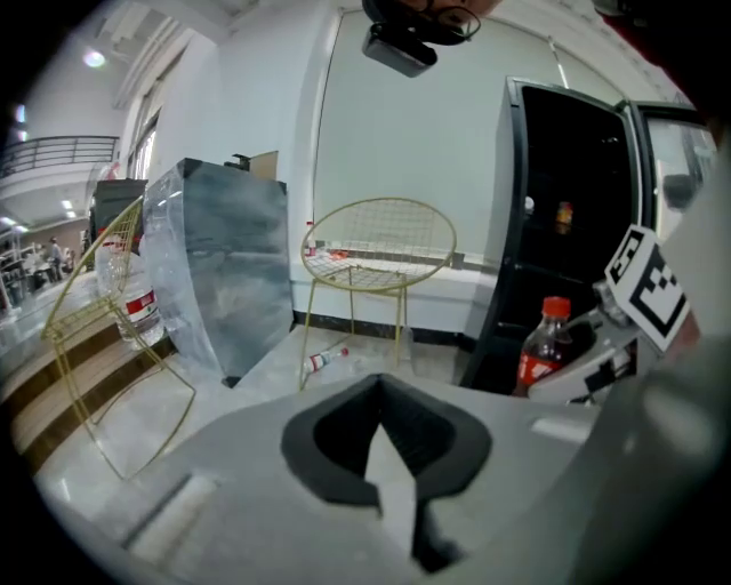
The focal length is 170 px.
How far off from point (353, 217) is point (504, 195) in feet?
2.578

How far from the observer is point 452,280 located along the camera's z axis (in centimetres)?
78.2

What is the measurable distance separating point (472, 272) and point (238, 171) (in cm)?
121.3

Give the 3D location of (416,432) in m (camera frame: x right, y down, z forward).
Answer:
(0.022, 0.070, 0.068)

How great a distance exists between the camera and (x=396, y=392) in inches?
3.44

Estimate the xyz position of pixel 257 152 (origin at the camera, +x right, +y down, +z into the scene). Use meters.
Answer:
(-0.645, -0.771, 0.724)

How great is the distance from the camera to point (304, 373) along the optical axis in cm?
67.3

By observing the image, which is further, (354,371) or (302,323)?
(302,323)

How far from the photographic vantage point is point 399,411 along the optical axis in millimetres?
82

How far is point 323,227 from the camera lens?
3.397 ft

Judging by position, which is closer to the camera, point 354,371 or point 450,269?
point 354,371

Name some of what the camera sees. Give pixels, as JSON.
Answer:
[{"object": "fridge", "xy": [560, 253]}]

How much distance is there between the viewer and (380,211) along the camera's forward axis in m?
0.949

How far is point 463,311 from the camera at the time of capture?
834 mm

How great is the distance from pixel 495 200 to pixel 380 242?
629 mm

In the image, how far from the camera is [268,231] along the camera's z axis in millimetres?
693

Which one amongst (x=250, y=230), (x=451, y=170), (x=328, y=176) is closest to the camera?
(x=250, y=230)

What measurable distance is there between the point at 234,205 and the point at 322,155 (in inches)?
26.91
